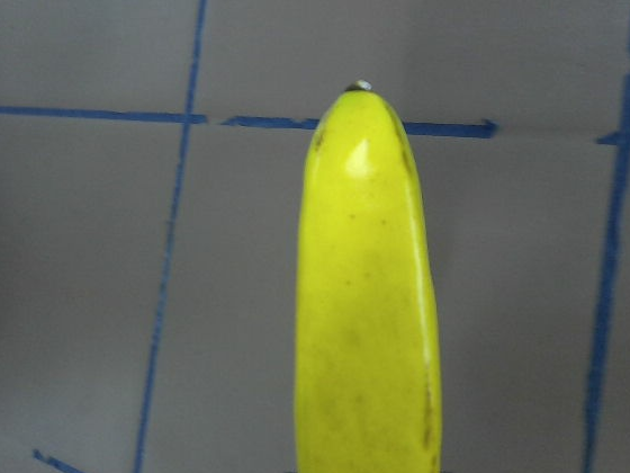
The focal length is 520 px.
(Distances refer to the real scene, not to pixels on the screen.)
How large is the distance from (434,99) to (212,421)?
1.179 feet

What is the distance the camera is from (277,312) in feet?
1.57

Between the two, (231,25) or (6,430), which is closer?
(231,25)

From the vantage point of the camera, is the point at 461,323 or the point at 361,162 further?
the point at 461,323

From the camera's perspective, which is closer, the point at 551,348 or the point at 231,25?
the point at 551,348

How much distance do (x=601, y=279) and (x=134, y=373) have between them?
448 mm

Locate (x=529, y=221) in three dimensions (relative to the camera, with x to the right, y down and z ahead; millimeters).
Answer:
(159, -11, 385)

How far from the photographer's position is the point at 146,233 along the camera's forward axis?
1.821 ft

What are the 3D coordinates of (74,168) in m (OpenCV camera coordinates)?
(-0.282, -0.080, 0.612)

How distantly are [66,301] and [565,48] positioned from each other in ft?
1.85

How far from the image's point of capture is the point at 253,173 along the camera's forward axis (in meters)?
0.50

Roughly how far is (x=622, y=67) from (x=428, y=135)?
0.14m

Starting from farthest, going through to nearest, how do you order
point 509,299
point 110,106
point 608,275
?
point 110,106, point 509,299, point 608,275

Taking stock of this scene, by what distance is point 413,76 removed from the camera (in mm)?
432

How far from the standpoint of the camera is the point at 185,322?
0.53 meters

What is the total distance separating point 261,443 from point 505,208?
0.974 ft

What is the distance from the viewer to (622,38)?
14.29 inches

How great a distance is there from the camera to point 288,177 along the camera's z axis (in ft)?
1.58

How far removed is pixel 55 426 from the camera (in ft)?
1.97

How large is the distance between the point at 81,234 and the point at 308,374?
535 mm

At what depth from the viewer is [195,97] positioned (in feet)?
1.76

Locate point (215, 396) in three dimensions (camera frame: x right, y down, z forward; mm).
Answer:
(-95, 154, 504)

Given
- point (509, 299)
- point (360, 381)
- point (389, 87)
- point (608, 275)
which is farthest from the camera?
point (389, 87)
